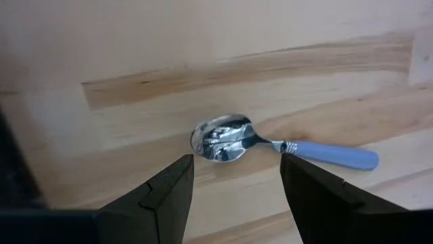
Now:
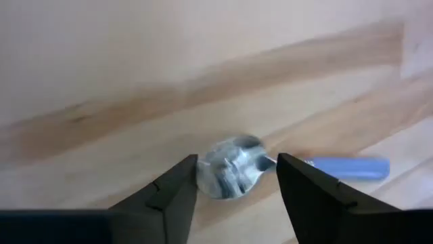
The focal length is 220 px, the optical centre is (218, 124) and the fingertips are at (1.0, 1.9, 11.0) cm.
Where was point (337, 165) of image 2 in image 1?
[327, 152]
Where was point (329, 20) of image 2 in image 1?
[340, 29]
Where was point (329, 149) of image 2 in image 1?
[327, 138]
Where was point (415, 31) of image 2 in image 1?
[425, 44]
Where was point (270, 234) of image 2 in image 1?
[261, 204]
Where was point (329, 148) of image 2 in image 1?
[328, 138]
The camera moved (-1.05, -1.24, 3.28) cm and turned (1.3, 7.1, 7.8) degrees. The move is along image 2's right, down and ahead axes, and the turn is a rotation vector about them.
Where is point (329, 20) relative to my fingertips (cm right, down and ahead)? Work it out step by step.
Same point in image 1: (340, 29)
Lens distortion: small
Corrected for the turn = (340, 29) rotated by (-1.3, -7.1, -7.8) degrees = (293, 27)
Parallax in x = 293 - 329 = -36 px
Pixels from centre = 293 - 218 = 75 px
Depth = (focal length * move right - pixels from centre * move ahead) / parallax = (220 * (-1.05) - 75 * 3.28) / (-36) = (-231 - 246) / (-36) = -477 / (-36) = 13.2 cm
Right of the camera: about 6.8 cm
Down from the camera: about -6.3 cm
From the fingertips = (right, down, depth) - fingertips = (6.8, -6.3, 13.2) - (1.0, 1.9, 11.0) = (5.8, -8.2, 2.2) cm
Is that point where the fingertips would close? no
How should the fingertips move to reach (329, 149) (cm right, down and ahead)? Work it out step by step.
Same point in image 1: (327, 138)
Lens distortion: small
Corrected for the turn = (327, 138) rotated by (-1.3, -7.1, -7.8) degrees = (296, 130)
Parallax in x = 296 - 329 = -33 px
Pixels from centre = 296 - 218 = 78 px
Depth = (focal length * move right - pixels from centre * move ahead) / parallax = (220 * (-1.05) - 78 * 3.28) / (-33) = (-231 - 255.84) / (-33) = -486.84 / (-33) = 14.8 cm
Right of the camera = (x - centre x) * depth / focal length = (329 - 218) * 14.8 / 220 = 7.5 cm
Down from the camera = (y - centre y) * depth / focal length = (149 - 124) * 14.8 / 220 = 1.7 cm
From the fingertips = (right, down, depth) - fingertips = (7.5, 1.7, 14.8) - (1.0, 1.9, 11.0) = (6.5, -0.2, 3.8) cm
Is that point where the fingertips would close? no
